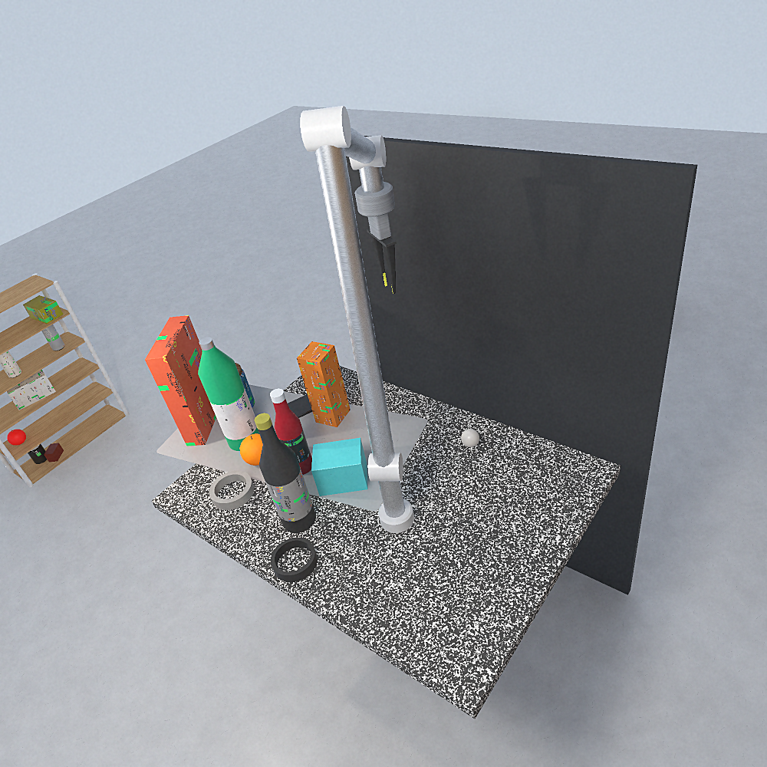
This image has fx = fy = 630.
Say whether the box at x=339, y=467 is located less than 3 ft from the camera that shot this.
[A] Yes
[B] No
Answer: [B]
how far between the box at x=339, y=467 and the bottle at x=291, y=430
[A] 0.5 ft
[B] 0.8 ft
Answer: [A]
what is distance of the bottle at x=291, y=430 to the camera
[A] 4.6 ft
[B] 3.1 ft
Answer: [A]
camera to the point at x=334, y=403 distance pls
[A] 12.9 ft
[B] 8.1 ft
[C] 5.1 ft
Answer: [C]
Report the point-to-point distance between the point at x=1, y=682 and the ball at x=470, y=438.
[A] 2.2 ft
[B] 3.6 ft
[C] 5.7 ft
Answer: [C]
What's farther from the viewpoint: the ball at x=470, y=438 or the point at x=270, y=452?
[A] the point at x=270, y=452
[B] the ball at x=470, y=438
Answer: [B]
